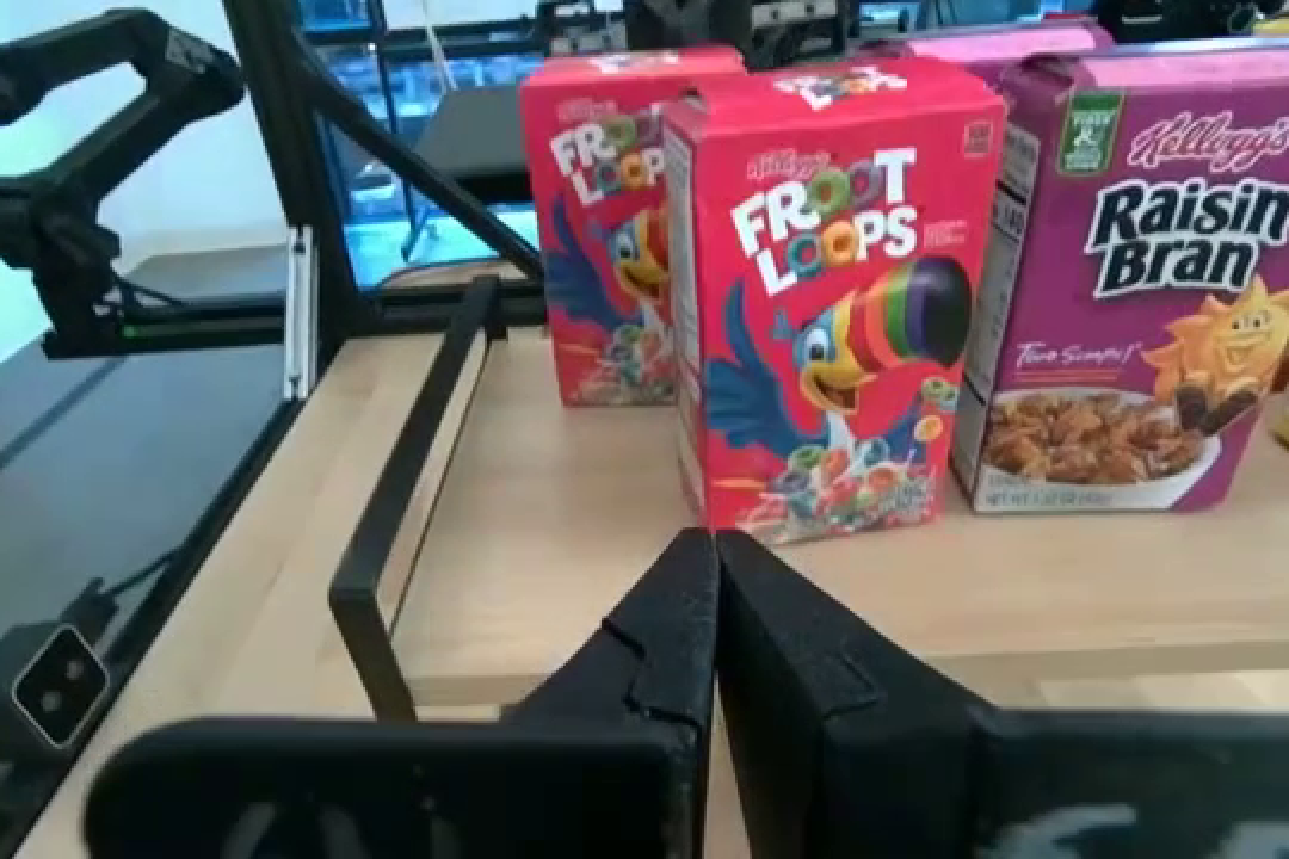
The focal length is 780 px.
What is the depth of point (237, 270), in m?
3.428
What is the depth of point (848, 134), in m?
0.175
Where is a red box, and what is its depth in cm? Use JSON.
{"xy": [836, 287], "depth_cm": 19.3}
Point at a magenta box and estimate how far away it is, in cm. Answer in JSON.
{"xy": [1146, 313], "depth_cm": 20.3}
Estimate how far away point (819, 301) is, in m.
0.194
